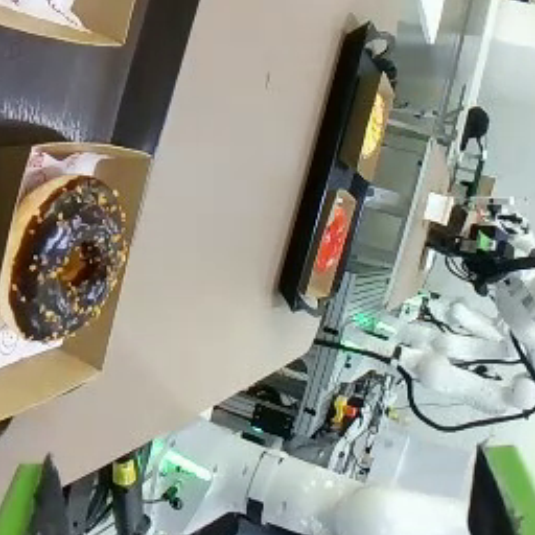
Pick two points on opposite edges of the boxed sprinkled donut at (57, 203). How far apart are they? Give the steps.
True size ≈ 14.6 cm
Edges: (17, 413), (70, 144)
Size in the image = √((70 - 17)² + (413 - 144)²) = 274 px
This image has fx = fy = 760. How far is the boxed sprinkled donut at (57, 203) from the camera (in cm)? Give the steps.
Distance from the camera = focal length · true size / size in the image = 760 · 14.6 / 274 = 40.5 cm
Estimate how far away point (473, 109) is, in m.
3.652
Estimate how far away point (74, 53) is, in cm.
40.5
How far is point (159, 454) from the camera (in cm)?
109.9
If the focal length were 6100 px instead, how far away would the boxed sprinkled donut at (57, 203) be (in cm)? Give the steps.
Distance from the camera = focal length · true size / size in the image = 6100 · 14.6 / 274 = 325.0 cm
